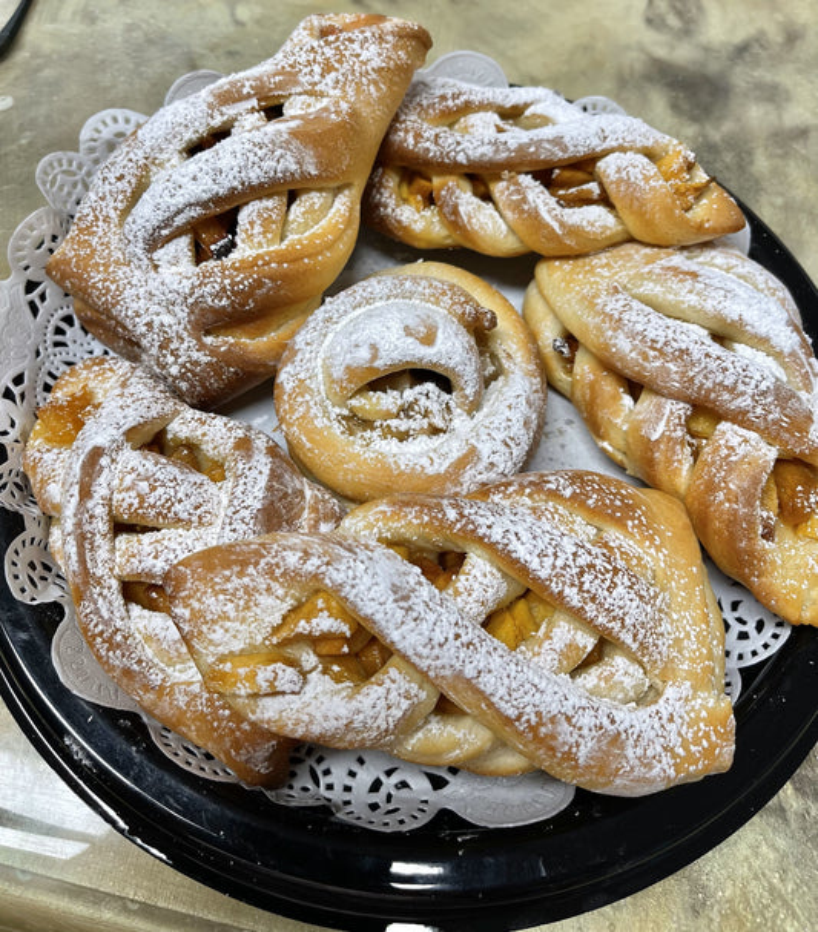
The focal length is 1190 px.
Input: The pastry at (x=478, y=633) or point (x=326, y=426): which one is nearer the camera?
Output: The pastry at (x=478, y=633).
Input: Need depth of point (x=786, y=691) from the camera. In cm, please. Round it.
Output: 39cm.
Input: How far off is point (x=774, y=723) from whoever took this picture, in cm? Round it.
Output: 38cm.
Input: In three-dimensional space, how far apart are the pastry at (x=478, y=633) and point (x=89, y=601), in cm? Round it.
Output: 12cm.
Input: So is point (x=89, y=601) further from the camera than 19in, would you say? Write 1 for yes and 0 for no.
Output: 0
